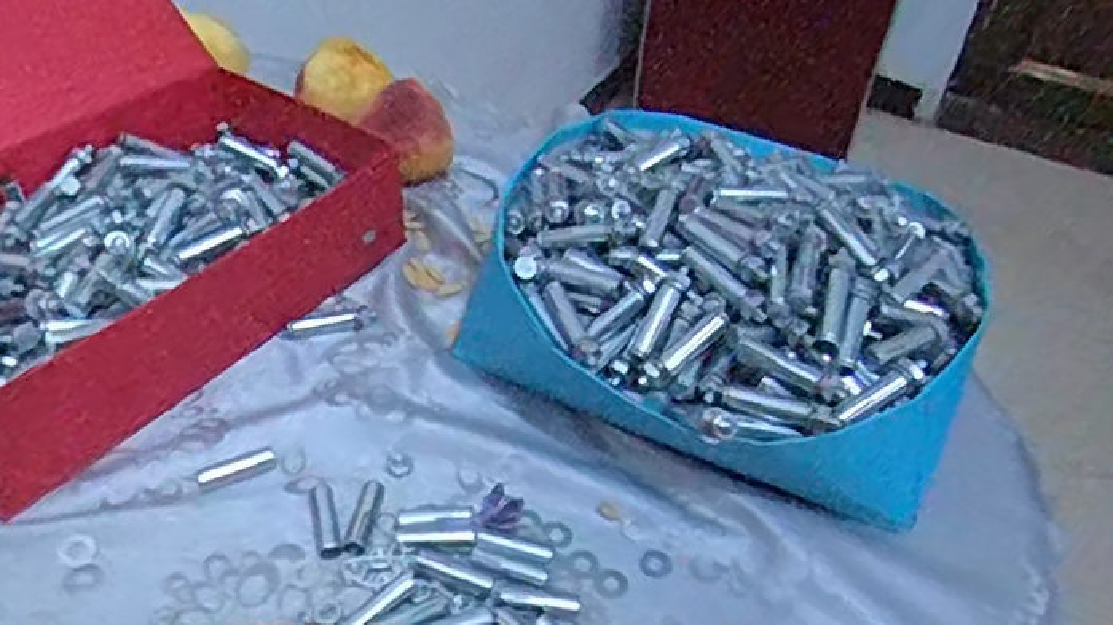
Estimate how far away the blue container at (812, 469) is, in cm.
53.9
